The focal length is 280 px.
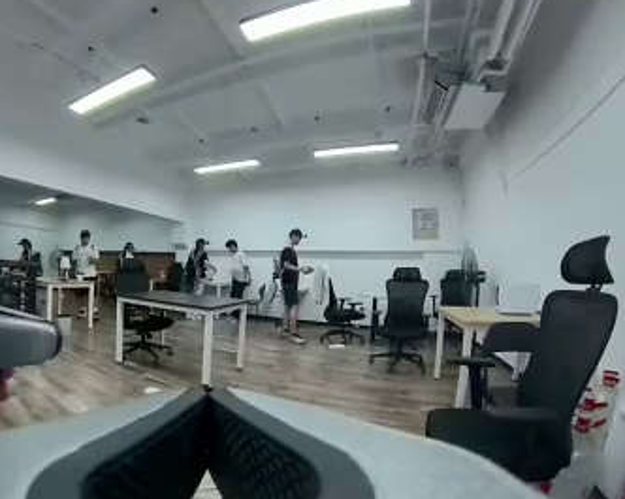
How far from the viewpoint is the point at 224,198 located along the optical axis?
5950 mm

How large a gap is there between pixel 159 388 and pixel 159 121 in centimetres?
389.1

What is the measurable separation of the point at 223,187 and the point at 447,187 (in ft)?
14.459

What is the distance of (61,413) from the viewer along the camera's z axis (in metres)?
1.234

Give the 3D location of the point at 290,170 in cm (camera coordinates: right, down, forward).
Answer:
(-38.8, -158.8, 569.8)

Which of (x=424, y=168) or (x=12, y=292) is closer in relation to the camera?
(x=12, y=292)

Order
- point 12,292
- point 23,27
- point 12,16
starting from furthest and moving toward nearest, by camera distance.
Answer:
point 12,292, point 23,27, point 12,16

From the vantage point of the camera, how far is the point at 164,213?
205.70 inches

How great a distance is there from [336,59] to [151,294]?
3204 mm

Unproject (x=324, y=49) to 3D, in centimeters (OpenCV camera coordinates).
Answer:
(25.6, -210.3, 278.4)

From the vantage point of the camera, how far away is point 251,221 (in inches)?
228.61

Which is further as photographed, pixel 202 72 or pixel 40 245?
pixel 40 245

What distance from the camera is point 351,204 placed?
5.465 m

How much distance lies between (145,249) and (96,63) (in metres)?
3.742

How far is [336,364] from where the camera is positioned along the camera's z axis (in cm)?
330.2

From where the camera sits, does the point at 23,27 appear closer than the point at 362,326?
Yes

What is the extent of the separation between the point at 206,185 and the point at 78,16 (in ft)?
14.737

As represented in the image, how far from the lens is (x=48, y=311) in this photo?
2.680 metres

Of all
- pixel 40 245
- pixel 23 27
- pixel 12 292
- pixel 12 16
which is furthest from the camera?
pixel 40 245

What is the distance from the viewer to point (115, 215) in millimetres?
4955

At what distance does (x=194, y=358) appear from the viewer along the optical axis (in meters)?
2.936

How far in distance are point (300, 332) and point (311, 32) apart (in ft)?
14.097

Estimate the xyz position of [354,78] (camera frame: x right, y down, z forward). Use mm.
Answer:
(630, -2092, 3382)
